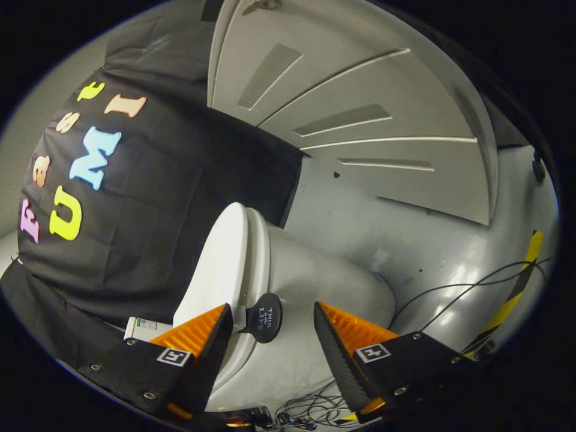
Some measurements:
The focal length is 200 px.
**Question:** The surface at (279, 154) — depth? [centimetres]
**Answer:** 115.7

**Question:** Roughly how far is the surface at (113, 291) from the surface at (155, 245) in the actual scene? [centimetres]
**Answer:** 45.1

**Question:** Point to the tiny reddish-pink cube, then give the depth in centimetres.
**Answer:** tiny reddish-pink cube not visible

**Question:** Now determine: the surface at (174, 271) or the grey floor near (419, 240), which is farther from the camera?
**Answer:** surface at (174, 271)

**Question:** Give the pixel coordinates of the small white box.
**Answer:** (146, 329)

